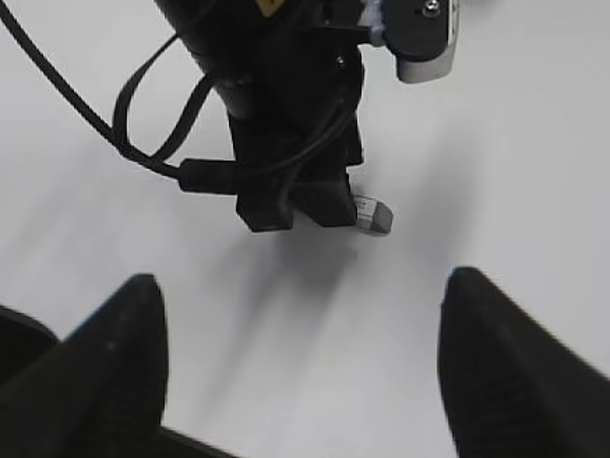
- viewer distance to the spot at (300, 0): 25 centimeters
- the spot at (346, 102) observed depth: 29 centimeters
- front-most of the spot at (215, 13), the spot at (233, 133): the spot at (215, 13)
- nearer the camera, the spot at (39, 178) or the spot at (486, 358): the spot at (486, 358)
- the spot at (52, 239) z-depth: 37 centimeters
